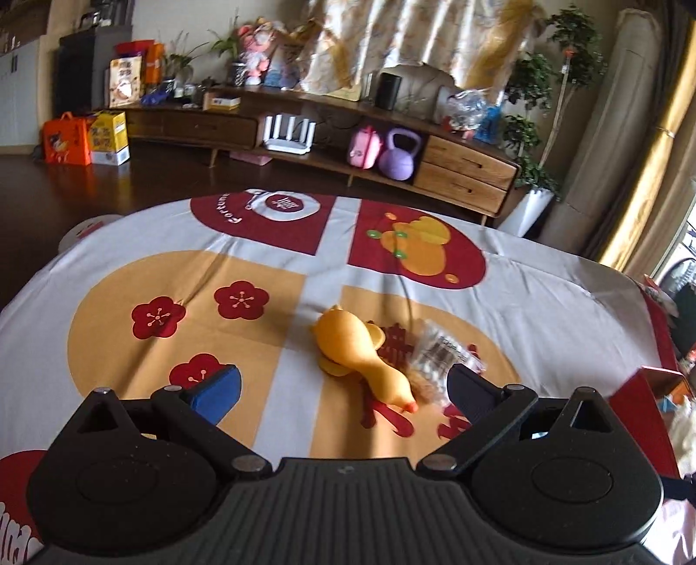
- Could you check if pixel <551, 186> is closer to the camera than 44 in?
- No
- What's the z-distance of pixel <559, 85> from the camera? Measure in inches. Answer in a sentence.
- Pixel <559, 85> appears at a camera distance of 47.6 in.
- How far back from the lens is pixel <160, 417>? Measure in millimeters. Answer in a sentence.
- Pixel <160, 417> sits 76 mm from the camera.
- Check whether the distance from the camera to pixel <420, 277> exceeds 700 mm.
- No
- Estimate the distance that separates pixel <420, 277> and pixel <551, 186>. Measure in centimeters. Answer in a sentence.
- The direct distance between pixel <420, 277> and pixel <551, 186> works out to 161.6 cm.
